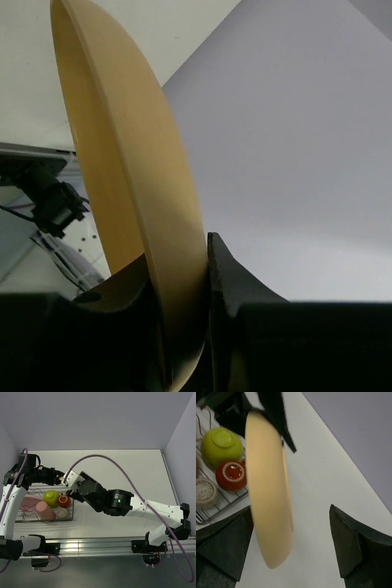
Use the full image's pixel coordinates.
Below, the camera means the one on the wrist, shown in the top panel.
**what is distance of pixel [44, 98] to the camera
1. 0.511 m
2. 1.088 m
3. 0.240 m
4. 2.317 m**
1. 0.511 m

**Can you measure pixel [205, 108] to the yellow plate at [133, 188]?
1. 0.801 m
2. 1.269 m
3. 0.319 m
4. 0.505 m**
1. 0.801 m

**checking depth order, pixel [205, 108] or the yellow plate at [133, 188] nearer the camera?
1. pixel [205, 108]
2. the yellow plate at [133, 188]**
2. the yellow plate at [133, 188]

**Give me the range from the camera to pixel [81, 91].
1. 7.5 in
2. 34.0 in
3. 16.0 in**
1. 7.5 in

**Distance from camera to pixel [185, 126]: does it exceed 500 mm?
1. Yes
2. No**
1. Yes

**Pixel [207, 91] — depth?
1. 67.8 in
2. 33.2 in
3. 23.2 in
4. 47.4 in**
2. 33.2 in

